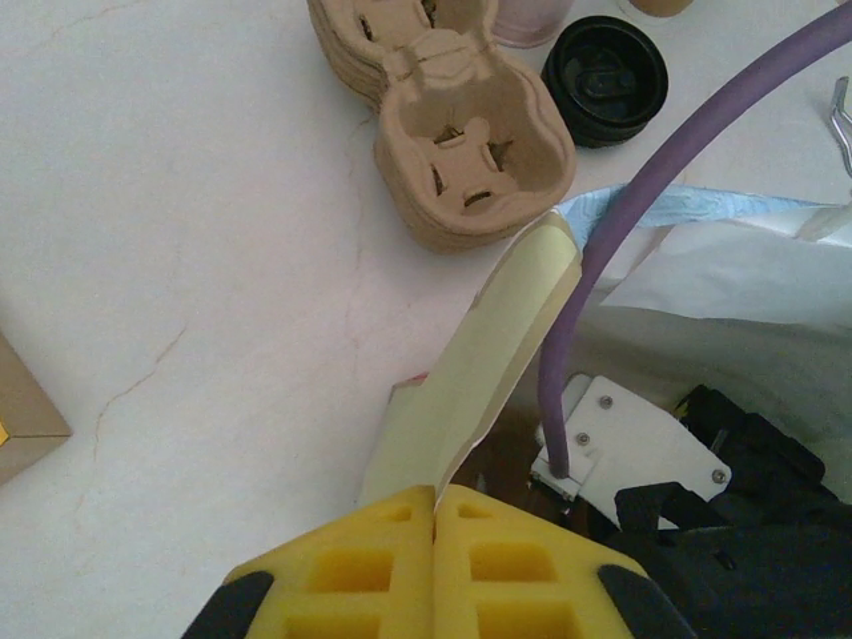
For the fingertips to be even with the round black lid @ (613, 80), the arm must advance 363 mm.
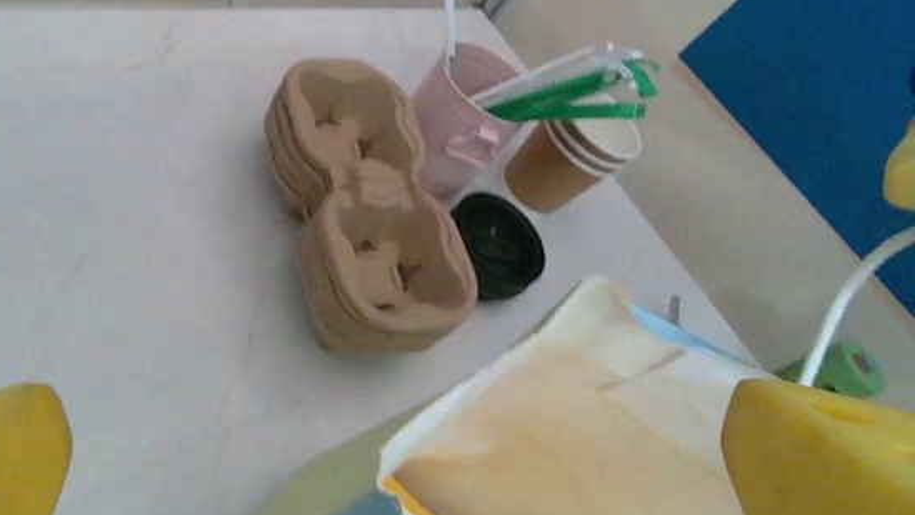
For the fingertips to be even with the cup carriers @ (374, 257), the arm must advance 321 mm.
